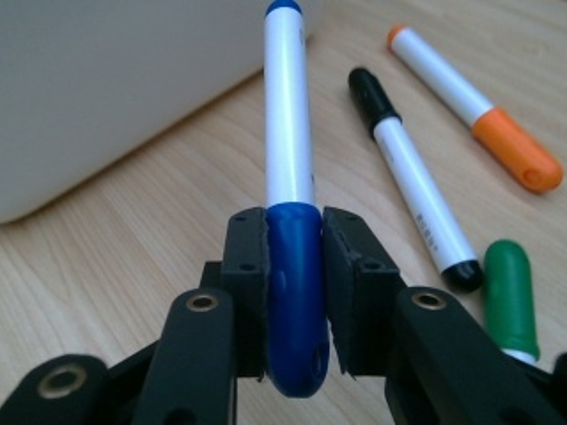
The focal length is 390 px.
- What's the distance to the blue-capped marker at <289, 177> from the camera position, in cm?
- 10.5 centimetres
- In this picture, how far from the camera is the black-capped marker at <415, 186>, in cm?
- 17.6 centimetres
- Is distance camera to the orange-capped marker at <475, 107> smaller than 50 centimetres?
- yes
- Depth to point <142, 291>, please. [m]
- 0.161 metres
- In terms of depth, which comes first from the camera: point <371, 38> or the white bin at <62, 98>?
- the white bin at <62, 98>
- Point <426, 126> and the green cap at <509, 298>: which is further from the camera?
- point <426, 126>
